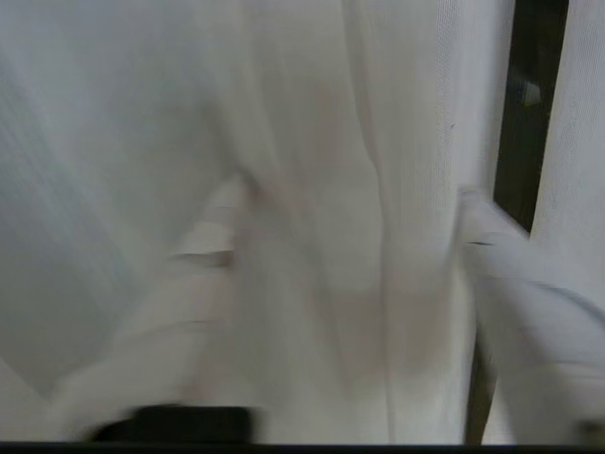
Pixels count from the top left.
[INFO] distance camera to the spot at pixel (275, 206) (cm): 20.5
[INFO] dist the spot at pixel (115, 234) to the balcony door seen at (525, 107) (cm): 20.7
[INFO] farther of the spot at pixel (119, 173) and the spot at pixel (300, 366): spot at pixel (300, 366)
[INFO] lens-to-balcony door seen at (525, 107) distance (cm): 17.8
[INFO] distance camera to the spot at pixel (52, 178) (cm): 20.2
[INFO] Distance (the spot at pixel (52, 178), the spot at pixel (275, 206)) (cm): 10.9
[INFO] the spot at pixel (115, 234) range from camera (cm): 21.5
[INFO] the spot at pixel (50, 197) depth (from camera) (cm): 20.6
